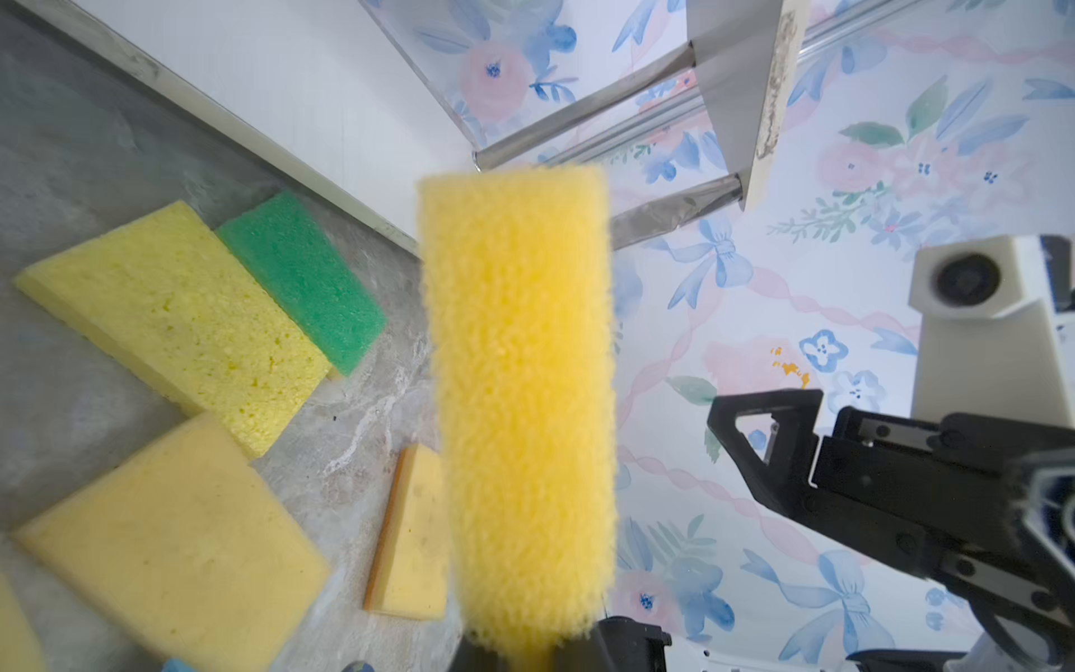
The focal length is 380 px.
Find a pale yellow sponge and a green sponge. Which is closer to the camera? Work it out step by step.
Pale yellow sponge: at (151, 288), depth ~ 18.8 cm
Green sponge: at (274, 236), depth ~ 25.1 cm
Compare the depths: 18.8 < 25.1
Answer: pale yellow sponge
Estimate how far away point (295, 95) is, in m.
0.238
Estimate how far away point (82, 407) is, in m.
0.167
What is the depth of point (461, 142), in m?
0.460
